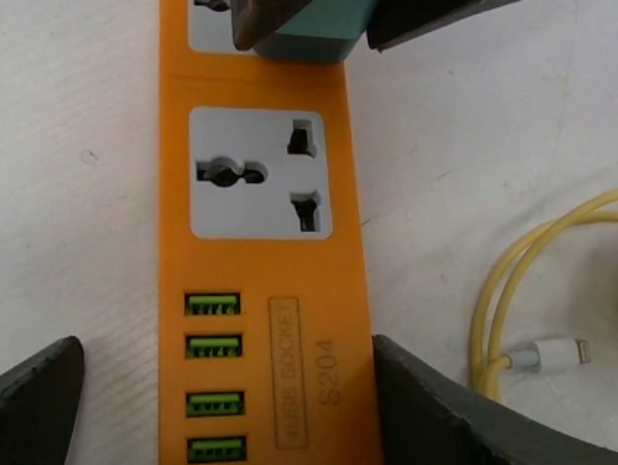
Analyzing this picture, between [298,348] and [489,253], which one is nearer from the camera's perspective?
[298,348]

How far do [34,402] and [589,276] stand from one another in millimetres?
159

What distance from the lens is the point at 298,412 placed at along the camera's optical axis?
0.123 metres

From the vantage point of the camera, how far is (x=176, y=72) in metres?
0.139

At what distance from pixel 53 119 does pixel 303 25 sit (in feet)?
0.278

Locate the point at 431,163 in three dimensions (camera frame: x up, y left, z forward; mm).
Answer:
(21, -38, 185)

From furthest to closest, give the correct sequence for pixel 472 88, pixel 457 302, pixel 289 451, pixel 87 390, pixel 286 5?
pixel 472 88
pixel 457 302
pixel 87 390
pixel 289 451
pixel 286 5

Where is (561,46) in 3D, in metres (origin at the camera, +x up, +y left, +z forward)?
(0.065, -0.088, 0.210)

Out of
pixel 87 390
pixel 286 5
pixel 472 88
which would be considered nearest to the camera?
pixel 286 5

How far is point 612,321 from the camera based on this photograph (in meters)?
0.178

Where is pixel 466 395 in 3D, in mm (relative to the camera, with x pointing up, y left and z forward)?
(-29, -28, 105)

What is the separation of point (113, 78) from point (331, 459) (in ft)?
0.421

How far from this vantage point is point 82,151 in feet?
0.540

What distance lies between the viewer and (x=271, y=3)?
0.310 feet

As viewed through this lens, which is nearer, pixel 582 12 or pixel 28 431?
pixel 28 431

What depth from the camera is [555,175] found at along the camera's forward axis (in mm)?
192

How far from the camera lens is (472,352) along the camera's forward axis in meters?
0.166

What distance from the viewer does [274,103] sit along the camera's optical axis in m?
0.142

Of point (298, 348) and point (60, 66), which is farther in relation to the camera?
point (60, 66)

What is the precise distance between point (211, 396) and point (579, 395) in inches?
4.33

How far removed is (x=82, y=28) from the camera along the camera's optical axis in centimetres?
17.8

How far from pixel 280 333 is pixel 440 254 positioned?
68mm

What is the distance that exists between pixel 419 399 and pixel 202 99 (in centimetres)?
8.4
